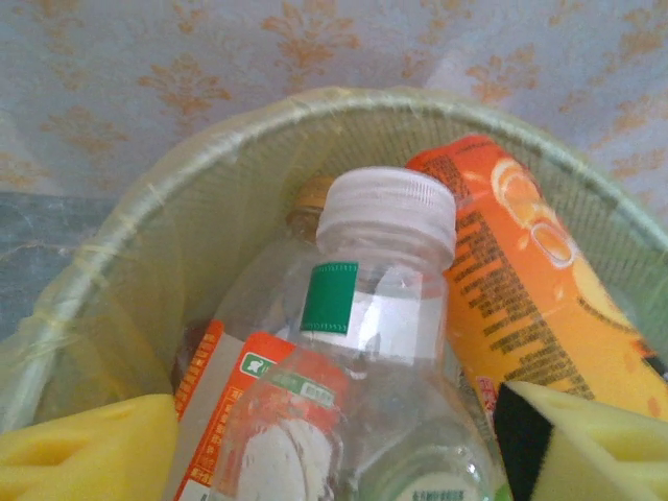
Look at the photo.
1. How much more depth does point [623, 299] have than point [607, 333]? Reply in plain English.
Depth difference is 72 millimetres.
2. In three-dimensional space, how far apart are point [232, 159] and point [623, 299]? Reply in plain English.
About 186 millimetres, straight-line.
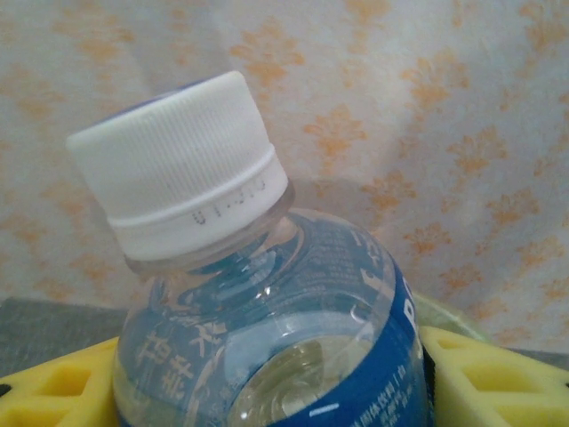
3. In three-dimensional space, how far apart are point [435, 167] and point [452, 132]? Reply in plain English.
About 40 millimetres, straight-line.
